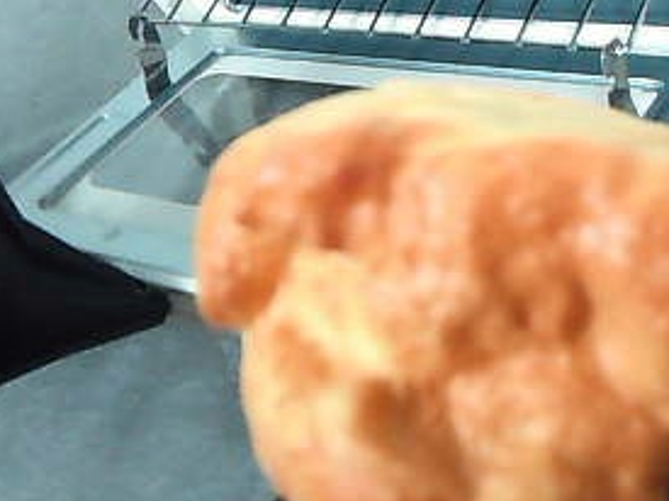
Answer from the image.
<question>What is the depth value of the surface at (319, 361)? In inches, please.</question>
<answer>3.4 in</answer>
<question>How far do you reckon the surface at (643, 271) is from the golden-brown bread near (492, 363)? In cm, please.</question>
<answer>1.3 cm</answer>
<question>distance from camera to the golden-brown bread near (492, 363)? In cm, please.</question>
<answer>8.3 cm</answer>
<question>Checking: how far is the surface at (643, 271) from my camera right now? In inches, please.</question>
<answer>3.2 in</answer>
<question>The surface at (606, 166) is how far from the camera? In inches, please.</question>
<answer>3.4 in</answer>
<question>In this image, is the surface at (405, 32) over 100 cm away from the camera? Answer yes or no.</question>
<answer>No</answer>
